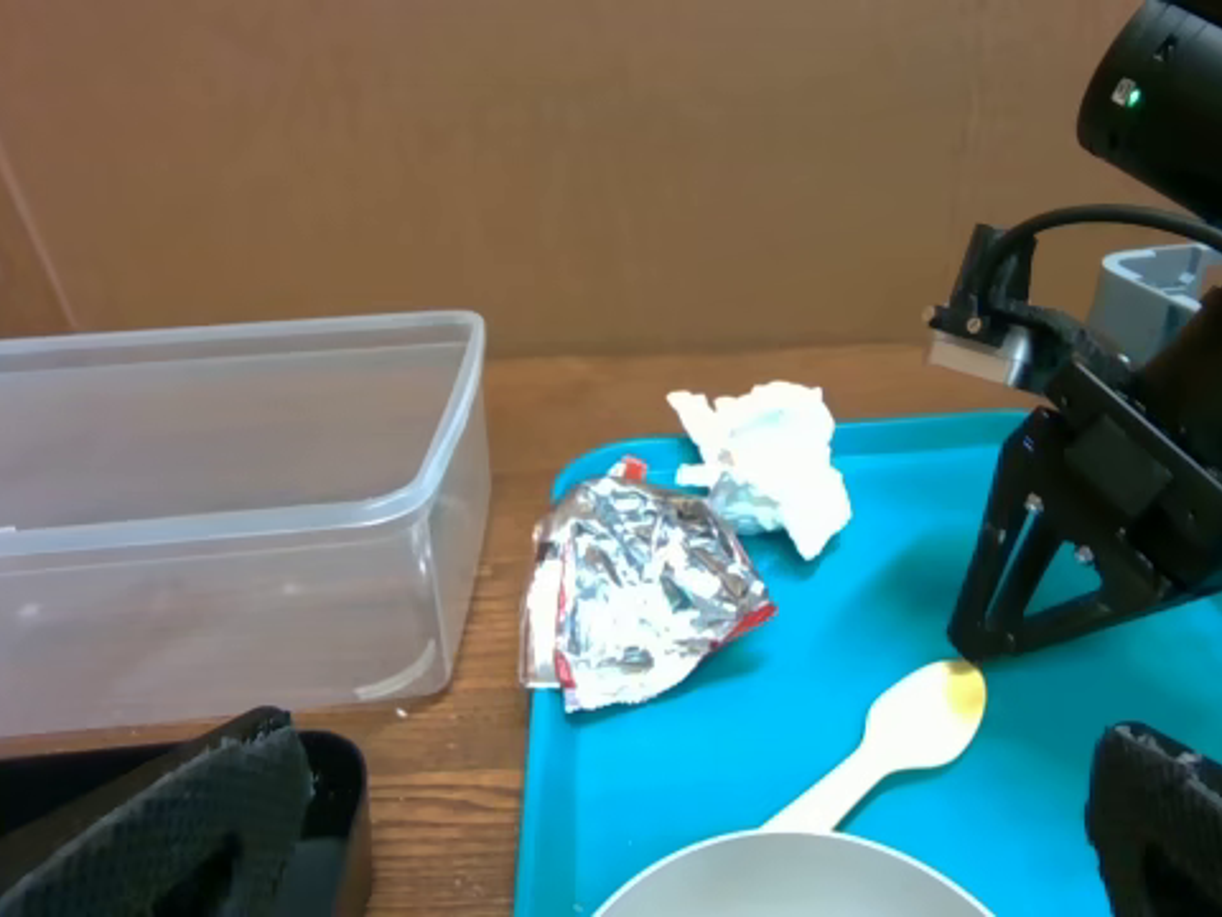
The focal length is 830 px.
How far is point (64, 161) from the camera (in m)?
0.56
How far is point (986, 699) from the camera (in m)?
0.32
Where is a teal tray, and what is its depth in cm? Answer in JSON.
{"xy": [660, 775], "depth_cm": 28.9}
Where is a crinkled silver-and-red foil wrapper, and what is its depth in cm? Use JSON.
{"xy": [642, 599], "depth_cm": 31.8}
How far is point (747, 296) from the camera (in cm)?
60.6
